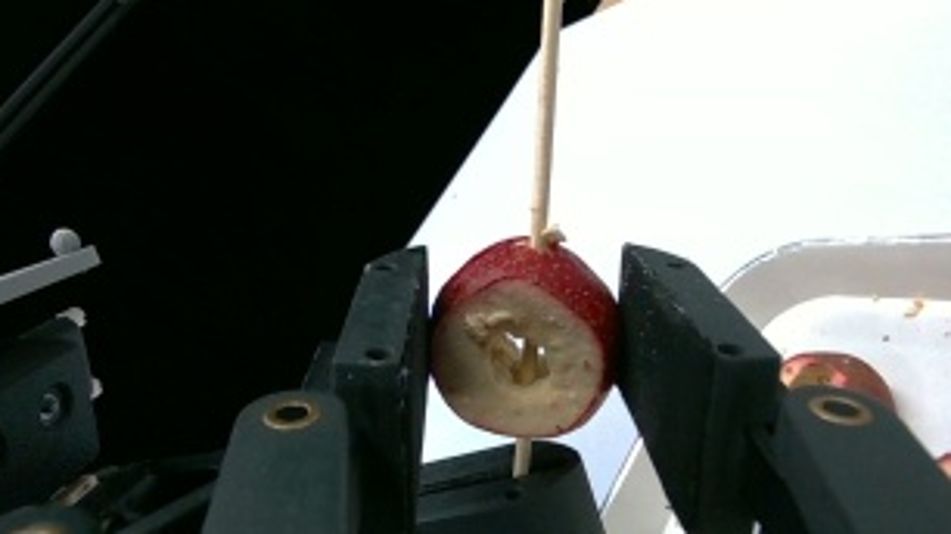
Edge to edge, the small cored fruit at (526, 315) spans 24 mm.
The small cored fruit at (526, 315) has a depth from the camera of 84 mm.
